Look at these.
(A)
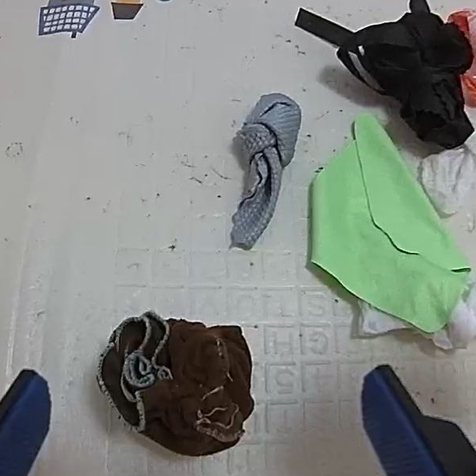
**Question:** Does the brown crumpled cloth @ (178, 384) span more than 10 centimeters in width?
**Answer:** no

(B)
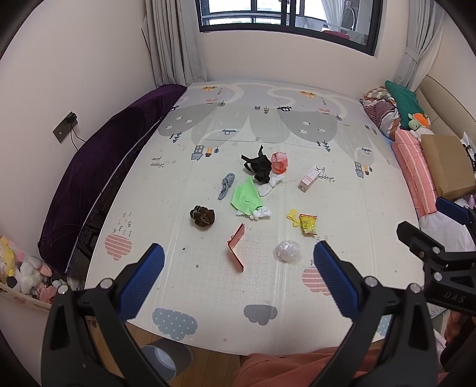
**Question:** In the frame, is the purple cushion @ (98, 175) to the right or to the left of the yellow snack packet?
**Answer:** left

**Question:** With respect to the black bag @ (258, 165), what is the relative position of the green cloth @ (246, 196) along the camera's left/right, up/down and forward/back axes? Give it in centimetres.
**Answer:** left by 4.9 centimeters; down by 12.4 centimeters; back by 2.8 centimeters

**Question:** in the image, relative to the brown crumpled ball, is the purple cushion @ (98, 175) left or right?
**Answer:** left

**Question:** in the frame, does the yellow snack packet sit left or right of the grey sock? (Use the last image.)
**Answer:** right

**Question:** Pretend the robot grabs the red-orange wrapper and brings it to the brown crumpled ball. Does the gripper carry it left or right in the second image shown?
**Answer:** left

